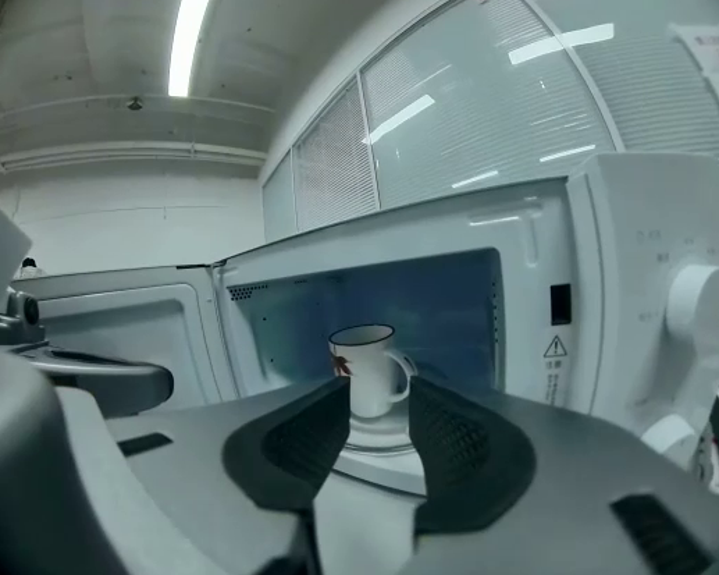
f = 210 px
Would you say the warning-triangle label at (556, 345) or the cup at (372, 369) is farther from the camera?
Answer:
the cup
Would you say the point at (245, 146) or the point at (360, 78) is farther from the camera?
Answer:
the point at (245, 146)
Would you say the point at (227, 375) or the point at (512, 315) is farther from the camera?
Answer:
the point at (227, 375)
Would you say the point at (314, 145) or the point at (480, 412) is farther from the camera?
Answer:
the point at (314, 145)
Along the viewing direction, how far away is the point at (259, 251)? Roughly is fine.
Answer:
approximately 194 mm
